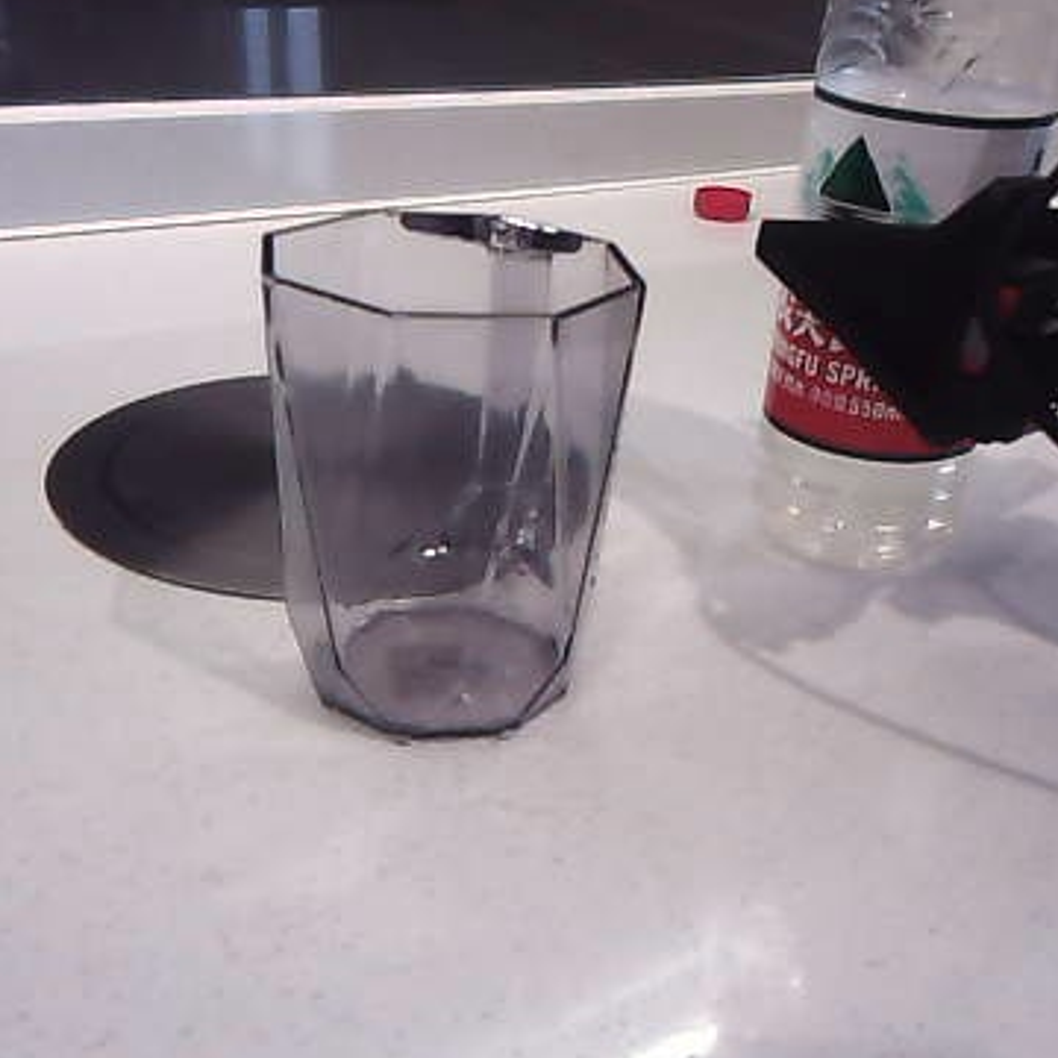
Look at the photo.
Operator: I'm about to grab the mug at [451, 468]. How wide is it?
Robot: 7.0 cm
Operator: Depth check: which is nearer the camera, the mug at [451, 468] or the flat black round disc at [174, 483]?
Robot: the mug
Operator: What is the real-world size of the mug at [451, 468] at its longest?
Robot: 12.4 cm
Operator: How far into the scene is the red bottle cap at [721, 204], counting from the camera?
Robot: 75.6 cm
